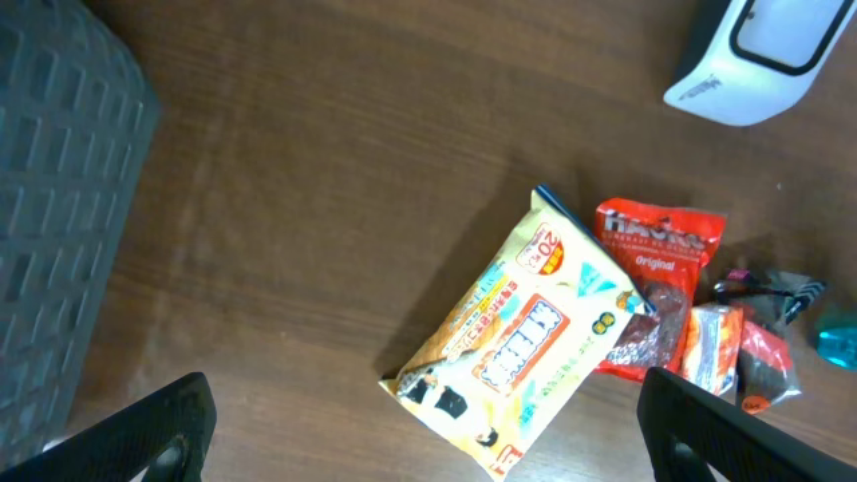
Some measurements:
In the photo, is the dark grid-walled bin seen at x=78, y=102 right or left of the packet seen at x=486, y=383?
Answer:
left
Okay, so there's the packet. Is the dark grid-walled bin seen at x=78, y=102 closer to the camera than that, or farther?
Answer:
closer
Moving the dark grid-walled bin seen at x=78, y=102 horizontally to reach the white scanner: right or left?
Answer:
right
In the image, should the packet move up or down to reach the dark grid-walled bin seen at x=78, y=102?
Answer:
up
